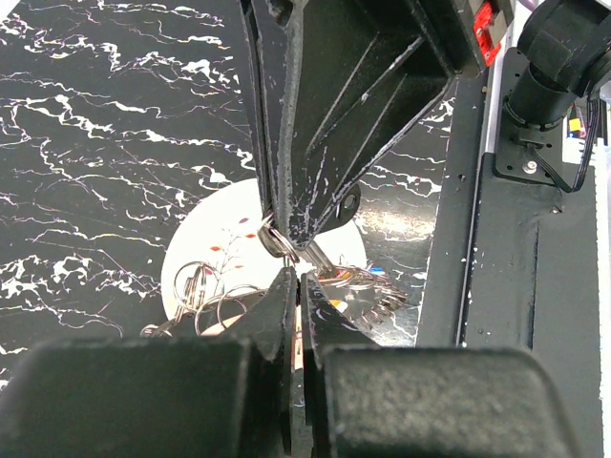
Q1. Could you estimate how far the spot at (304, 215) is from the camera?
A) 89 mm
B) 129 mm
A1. B

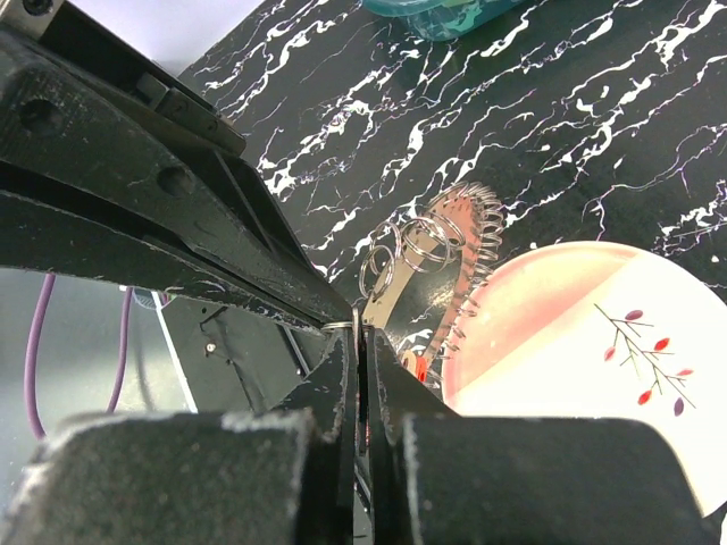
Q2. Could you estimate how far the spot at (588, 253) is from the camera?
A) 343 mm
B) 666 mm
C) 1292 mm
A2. A

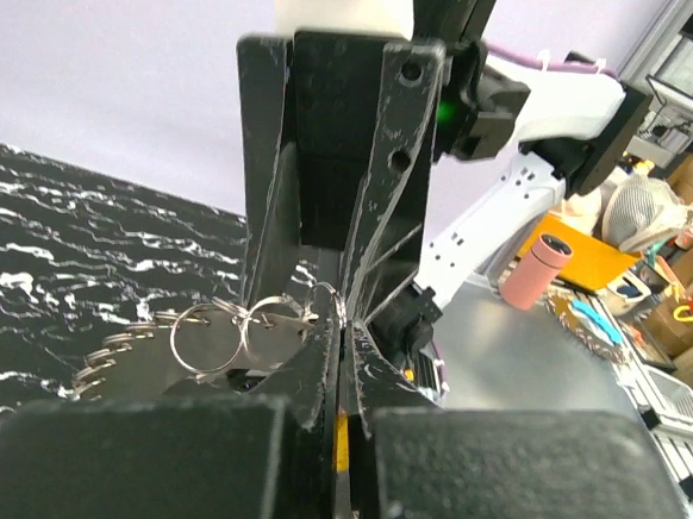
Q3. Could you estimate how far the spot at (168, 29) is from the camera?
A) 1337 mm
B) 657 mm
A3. B

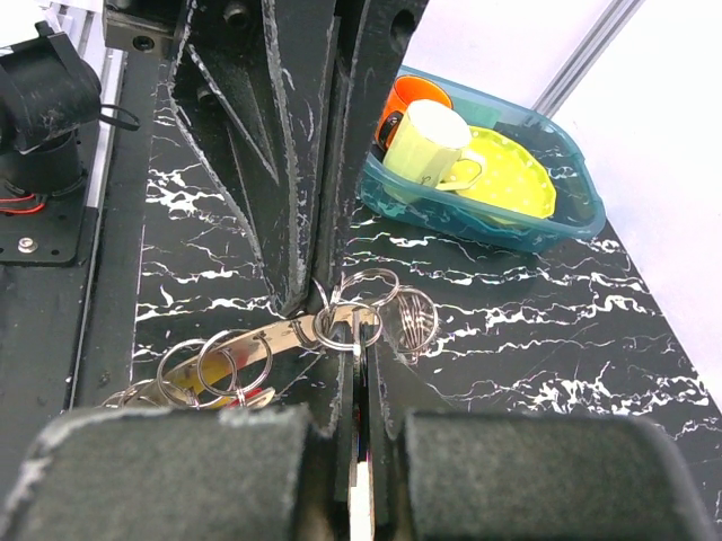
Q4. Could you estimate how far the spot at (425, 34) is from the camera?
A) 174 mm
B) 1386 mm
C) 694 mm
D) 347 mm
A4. C

